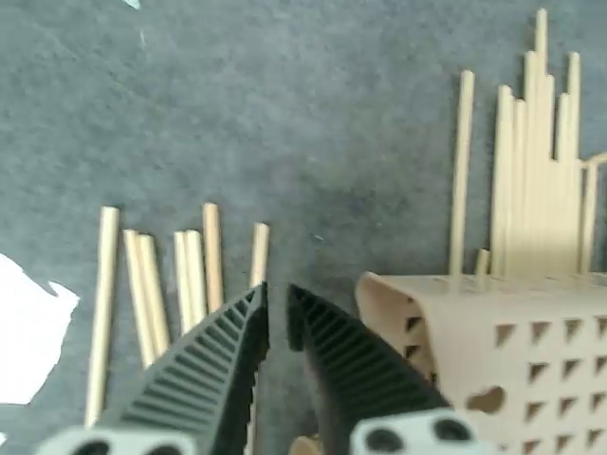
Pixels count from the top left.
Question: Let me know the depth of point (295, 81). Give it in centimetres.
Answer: 21.1 centimetres.

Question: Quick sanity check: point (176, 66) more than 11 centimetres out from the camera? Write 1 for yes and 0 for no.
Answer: 1

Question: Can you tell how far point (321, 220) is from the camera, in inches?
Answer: 8.6 inches.

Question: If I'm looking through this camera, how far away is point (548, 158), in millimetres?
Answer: 241 millimetres.

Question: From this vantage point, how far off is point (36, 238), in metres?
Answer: 0.189 metres.

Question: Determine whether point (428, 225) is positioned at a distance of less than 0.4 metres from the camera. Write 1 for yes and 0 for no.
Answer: 1

